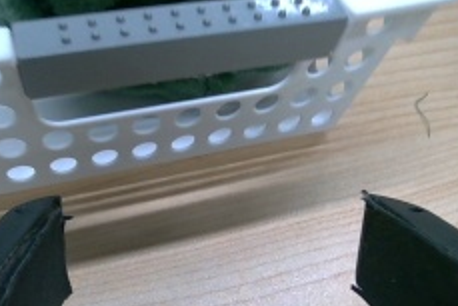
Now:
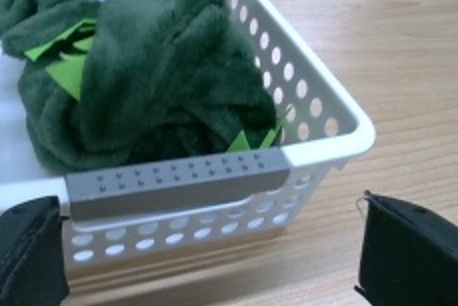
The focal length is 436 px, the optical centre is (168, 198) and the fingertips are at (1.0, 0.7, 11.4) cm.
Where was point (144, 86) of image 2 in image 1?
out of view
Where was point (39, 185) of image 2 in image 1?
out of view
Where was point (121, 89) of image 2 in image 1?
out of view
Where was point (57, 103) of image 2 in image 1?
out of view
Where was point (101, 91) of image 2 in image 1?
out of view
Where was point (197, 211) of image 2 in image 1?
[211, 99]
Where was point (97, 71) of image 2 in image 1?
out of view
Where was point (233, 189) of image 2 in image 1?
[263, 47]
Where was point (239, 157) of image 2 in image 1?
[273, 0]
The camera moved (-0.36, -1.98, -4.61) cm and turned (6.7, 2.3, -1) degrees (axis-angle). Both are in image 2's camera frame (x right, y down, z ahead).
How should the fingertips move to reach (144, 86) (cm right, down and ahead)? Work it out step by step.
Match in image 1: out of view, so can't triangulate
Depth by eye ~ 16.4 cm
Right of the camera = (x - centre x) * depth / focal length = (144 - 168) * 16.4 / 436 = -0.9 cm
Down from the camera = (y - centre y) * depth / focal length = (86 - 198) * 16.4 / 436 = -4.2 cm
From the fingertips = (right, down, depth) - fingertips = (-0.9, -4.2, 16.4) - (1.0, 0.7, 11.4) = (-1.9, -4.9, 5.0) cm
Would closing now pinch that exact spot? no
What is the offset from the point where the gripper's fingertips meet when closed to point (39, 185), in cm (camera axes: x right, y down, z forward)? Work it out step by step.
Match in image 1: out of view, so can't triangulate
Depth by eye ~ 13.8 cm
Right of the camera = (x - centre x) * depth / focal length = (39 - 168) * 13.8 / 436 = -4.1 cm
Down from the camera = (y - centre y) * depth / focal length = (185 - 198) * 13.8 / 436 = -0.4 cm
From the fingertips = (right, down, depth) - fingertips = (-4.1, -0.4, 13.8) - (1.0, 0.7, 11.4) = (-5.1, -1.1, 2.4) cm
Would closing now pinch that exact spot? no
